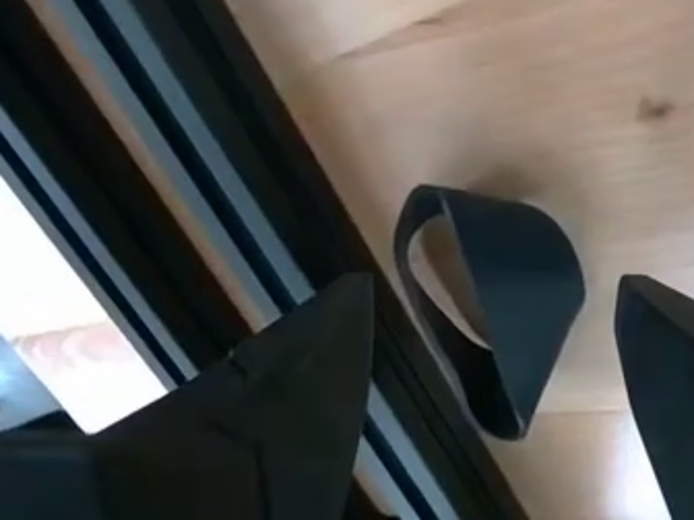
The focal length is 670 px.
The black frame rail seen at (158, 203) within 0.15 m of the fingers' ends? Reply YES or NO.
YES
